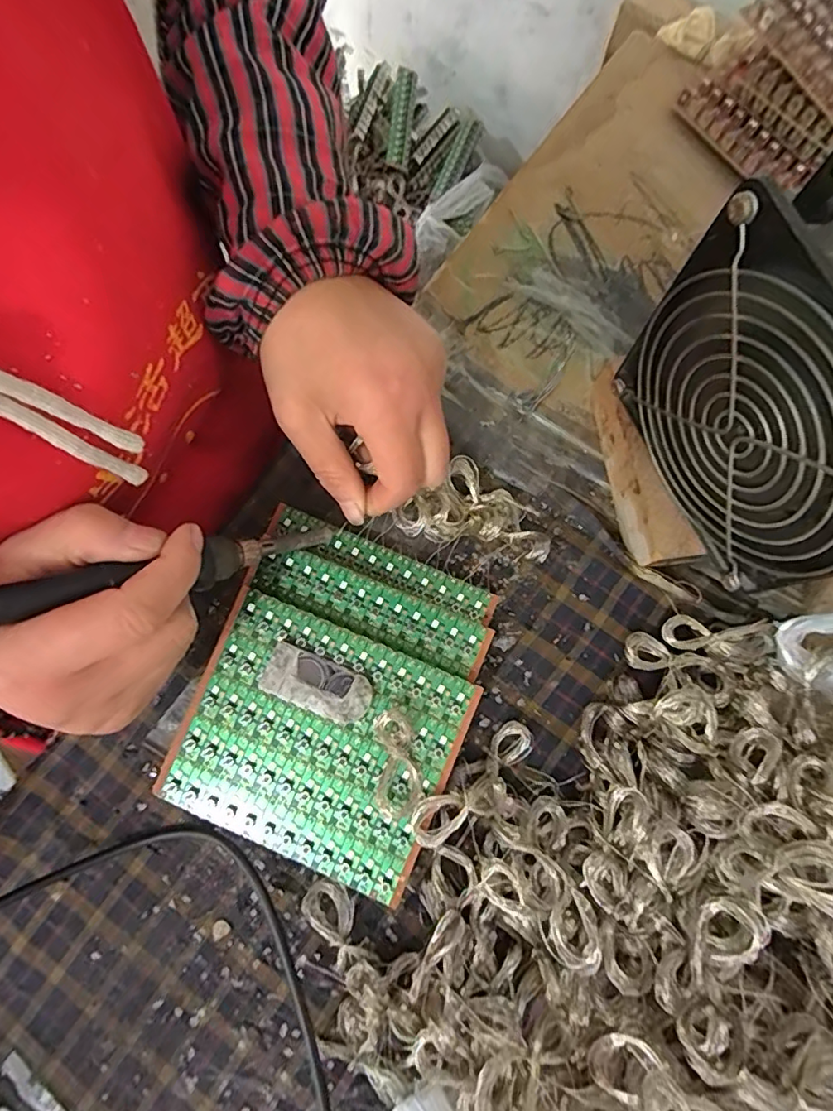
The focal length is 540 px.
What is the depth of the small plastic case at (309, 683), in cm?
25.5
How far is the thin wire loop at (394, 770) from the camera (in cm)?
25.0
